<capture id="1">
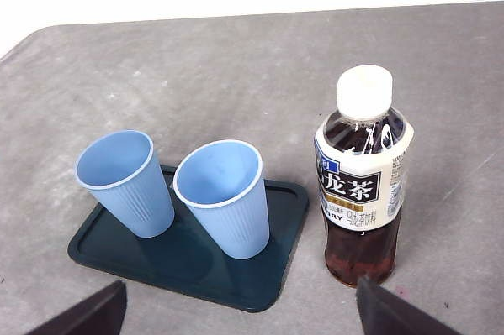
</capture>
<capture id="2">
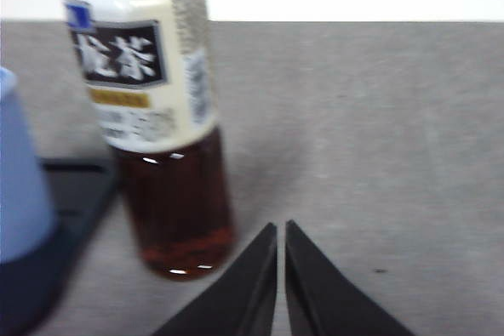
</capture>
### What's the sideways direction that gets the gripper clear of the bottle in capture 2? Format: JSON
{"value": "right"}

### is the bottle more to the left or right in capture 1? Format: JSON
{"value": "right"}

